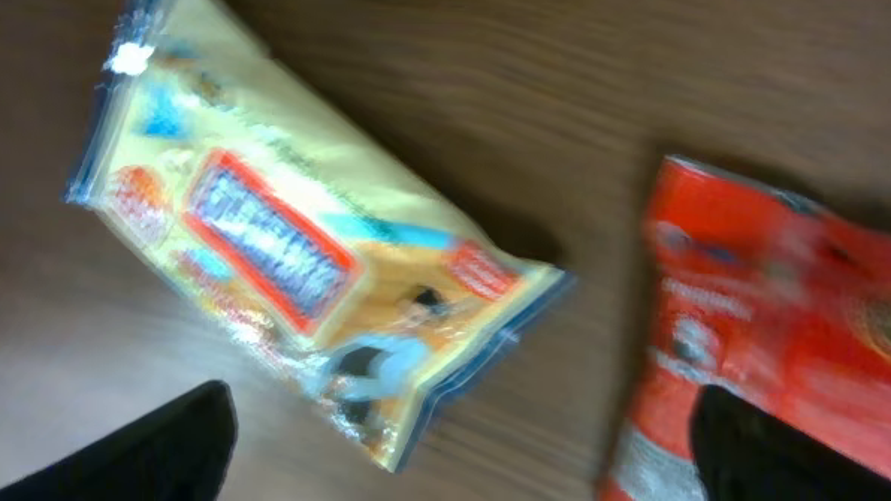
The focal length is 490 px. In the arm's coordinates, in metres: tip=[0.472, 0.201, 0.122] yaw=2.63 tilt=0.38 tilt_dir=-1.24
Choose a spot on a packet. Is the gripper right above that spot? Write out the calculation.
Packet: at (799, 323)
Where the gripper would land: (537, 275)
Offset right in the image ≈ 0.085 m
Offset up in the image ≈ -0.005 m
Image right, in the arm's axes = (cos(yaw), sin(yaw)) = (cos(2.63), sin(2.63)) = (-0.872, 0.490)
Image up, in the arm's axes = (-sin(yaw), cos(yaw)) = (-0.490, -0.872)
Move = offset right * image right + offset up * image up = 0.085 * (-0.872, 0.490) + (-0.005) * (-0.490, -0.872) = (-0.072, 0.046) m
Goal = tip + move = (0.472, 0.201) + (-0.072, 0.046) = (0.400, 0.247) m
Distance to move = sqrt((-0.072)^2 + 0.046^2) = 0.085 m
Lined up (within 0.02 m)? 0.085 >= 0.02, so no
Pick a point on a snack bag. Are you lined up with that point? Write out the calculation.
Snack bag: at (347, 274)
Where the gripper would land: (537, 275)
Offset right in the image ≈ -0.077 m
Offset up in the image ≈ -0.003 m
Image right, in the arm's axes = (cos(yaw), sin(yaw)) = (cos(2.63), sin(2.63)) = (-0.872, 0.490)
Image up, in the arm's axes = (-sin(yaw), cos(yaw)) = (-0.490, -0.872)
Move = offset right * image right + offset up * image up = -0.077 * (-0.872, 0.490) + (-0.003) * (-0.490, -0.872) = (0.069, -0.035) m
Goal = tip + move = (0.472, 0.201) + (0.069, -0.035) = (0.541, 0.166) m
Distance to move = sqrt(0.069^2 + (-0.035)^2) = 0.077 m
Lined up (within 0.02 m)? 0.077 >= 0.02, so no
